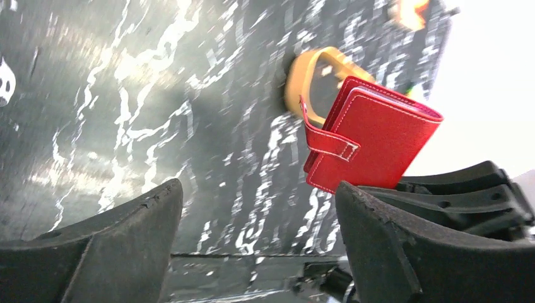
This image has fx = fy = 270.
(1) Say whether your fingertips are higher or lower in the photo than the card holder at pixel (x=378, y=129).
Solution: The fingertips are lower in the photo.
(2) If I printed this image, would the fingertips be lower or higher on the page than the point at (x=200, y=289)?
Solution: The fingertips are higher in the image.
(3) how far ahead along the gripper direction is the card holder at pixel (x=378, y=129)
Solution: Roughly 68 millimetres.
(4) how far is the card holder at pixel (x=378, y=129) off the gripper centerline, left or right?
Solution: 92 millimetres right or so.
